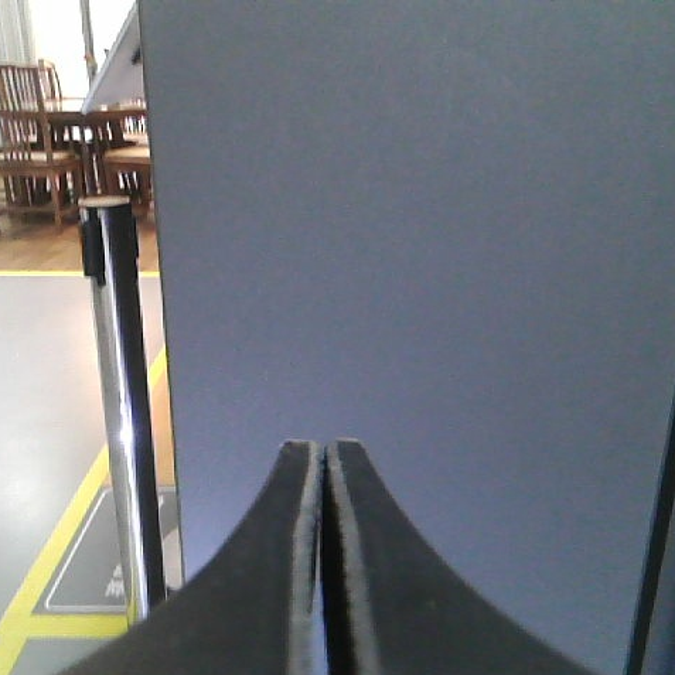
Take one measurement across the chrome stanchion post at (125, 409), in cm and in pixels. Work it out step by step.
True size ≈ 6.0 cm
Endpoints: (105, 411), (148, 407)
Size in the image = √((148 - 105)² + (411 - 407)²) = 43 px
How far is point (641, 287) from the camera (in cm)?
49.0
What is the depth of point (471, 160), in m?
0.464
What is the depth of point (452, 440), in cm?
53.6
